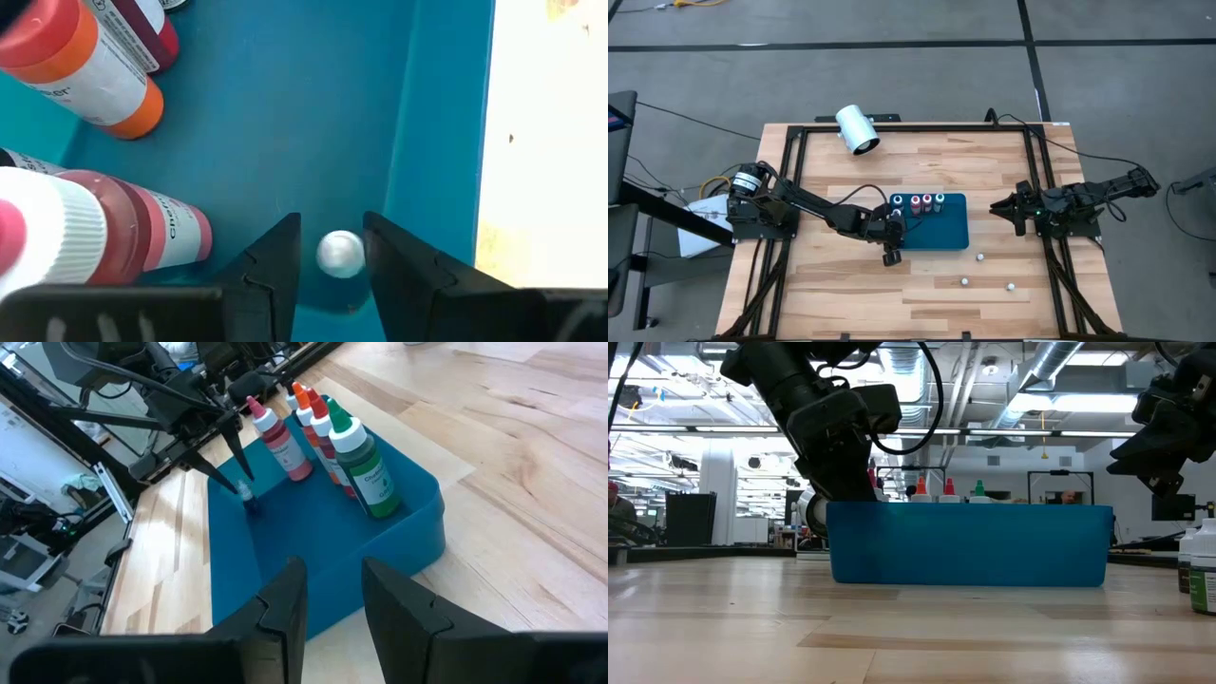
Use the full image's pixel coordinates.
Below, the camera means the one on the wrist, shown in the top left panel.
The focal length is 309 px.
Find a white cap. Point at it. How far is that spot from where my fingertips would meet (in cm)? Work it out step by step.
Where the fingertips would meet: pixel (334, 227), depth ~ 11.0 cm
White cap: pixel (339, 253), depth ~ 10.9 cm
Ahead = object depth - fingertip depth = 10.9 - 11.0 = -0.1 cm
Right of the fingertips ~ 0.2 cm
Down from the fingertips ~ 0.9 cm
Total distance = sqrt(ahead**2 + right**2 + down**2) = sqrt((-0.1)**2 + 0.2**2 + 0.9**2) = 0.9 cm
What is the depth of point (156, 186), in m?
0.157
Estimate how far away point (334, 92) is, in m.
0.174
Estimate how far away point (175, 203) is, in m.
0.116
